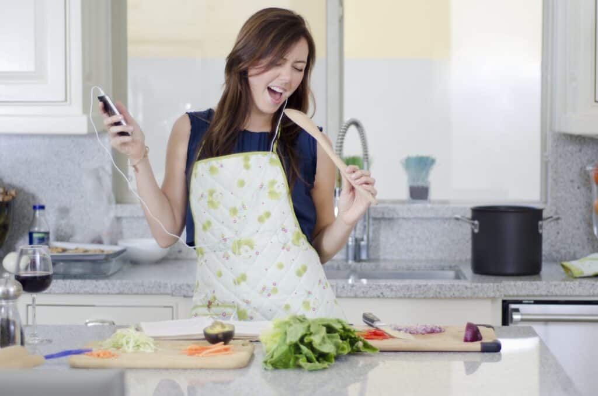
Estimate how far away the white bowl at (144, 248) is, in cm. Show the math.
Opposite edges: (125, 251), (169, 249)
Physical size: about 16.5 cm
Size in the image = sqrt((169 - 125)^2 + (251 - 249)^2) = 44 px
Focal length: about 920 px
Distance = focal length * physical size / size in the image = 920 * 16.5 / 44 = 345.0 cm
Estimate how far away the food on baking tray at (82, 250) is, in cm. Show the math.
Opposite edges: (49, 250), (107, 251)
Physical size: about 20.6 cm
Size in the image = sqrt((107 - 49)^2 + (251 - 250)^2) = 58 px
Distance = focal length * physical size / size in the image = 920 * 20.6 / 58 = 326.8 cm
